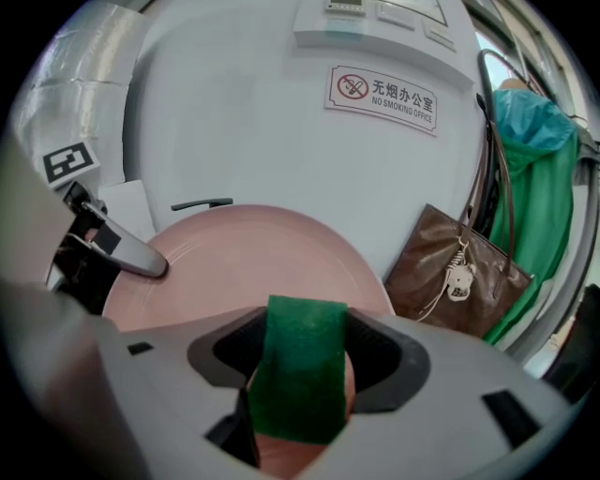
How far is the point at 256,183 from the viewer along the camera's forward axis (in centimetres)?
30.4

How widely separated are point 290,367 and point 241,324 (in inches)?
1.91

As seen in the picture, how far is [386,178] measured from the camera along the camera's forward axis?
264 mm

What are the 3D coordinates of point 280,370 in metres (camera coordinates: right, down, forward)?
(-0.016, 0.089, 0.076)

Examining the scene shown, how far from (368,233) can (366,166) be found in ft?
0.497

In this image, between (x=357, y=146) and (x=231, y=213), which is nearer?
(x=231, y=213)

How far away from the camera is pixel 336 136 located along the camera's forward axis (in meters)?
0.246

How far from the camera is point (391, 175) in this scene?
25.9cm

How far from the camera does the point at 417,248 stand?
27.8 cm

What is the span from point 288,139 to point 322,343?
0.335 meters

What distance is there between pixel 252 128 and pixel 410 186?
1.213ft

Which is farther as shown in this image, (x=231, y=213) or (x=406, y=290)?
(x=406, y=290)

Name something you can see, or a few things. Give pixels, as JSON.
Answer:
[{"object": "green scrubber", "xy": [301, 395]}]

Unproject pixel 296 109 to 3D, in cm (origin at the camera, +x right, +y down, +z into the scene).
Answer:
(-1.5, -27.1, 23.1)

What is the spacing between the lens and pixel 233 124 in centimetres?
25.2

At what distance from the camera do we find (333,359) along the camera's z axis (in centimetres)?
7.9

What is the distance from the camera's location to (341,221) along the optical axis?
12.39 inches

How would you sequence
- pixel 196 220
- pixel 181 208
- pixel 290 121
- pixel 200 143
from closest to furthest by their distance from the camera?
pixel 196 220, pixel 181 208, pixel 290 121, pixel 200 143
